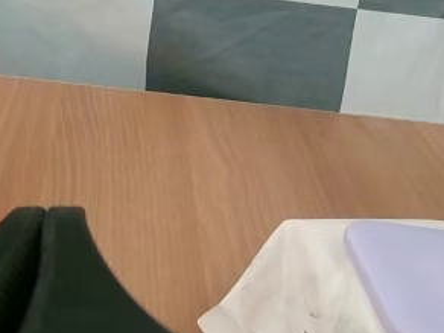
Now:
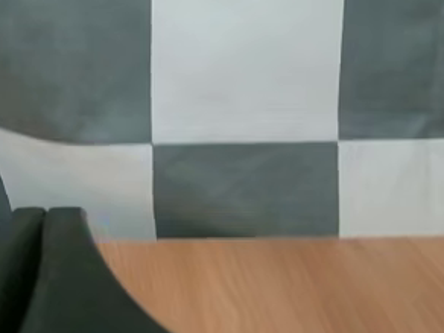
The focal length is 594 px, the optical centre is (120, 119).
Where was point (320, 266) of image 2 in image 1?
[316, 137]
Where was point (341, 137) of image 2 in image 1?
[361, 6]
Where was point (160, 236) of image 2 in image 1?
[150, 88]
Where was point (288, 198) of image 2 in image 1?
[293, 64]
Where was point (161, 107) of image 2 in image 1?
out of view
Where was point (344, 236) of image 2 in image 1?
[345, 112]
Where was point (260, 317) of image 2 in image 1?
[249, 175]
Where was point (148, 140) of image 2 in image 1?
out of view
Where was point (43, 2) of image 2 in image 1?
out of view
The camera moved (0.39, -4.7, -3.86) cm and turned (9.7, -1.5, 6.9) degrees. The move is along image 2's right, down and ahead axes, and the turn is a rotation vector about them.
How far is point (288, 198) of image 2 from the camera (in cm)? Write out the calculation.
Same point in image 1: (293, 64)
Lens distortion: small
Corrected for the turn = (293, 64) rotated by (-9.7, 1.5, -6.9) degrees = (307, 143)
Disparity in y = 143 - 198 = -55 px
Pixels from centre = 143 - 119 = 24 px
Depth = (focal length * move down - pixels from centre * move ahead) / disparity = (594 * (-4.7) - 24 * (-3.86)) / (-55) = (-2791.8 - (-92.64)) / (-55) = -2699.16 / (-55) = 49.1 cm
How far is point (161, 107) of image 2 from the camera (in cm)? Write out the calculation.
Same point in image 1: out of view, so can't triangulate
Depth by eye: about 48.1 cm
